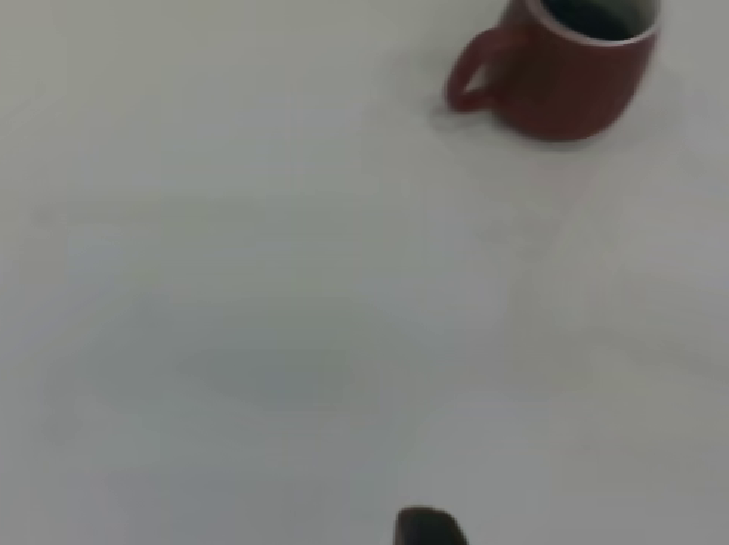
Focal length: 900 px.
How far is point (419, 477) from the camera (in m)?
0.501
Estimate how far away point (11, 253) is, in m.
0.554
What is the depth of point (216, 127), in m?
0.592
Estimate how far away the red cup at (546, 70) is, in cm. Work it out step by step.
Physical size ≈ 10.9 cm
Opposite edges: (453, 70), (645, 70)
Size in the image = 645 − 453 = 192 px
Depth = focal length × physical size ÷ size in the image = 900 × 10.9 ÷ 192 = 51.1 cm
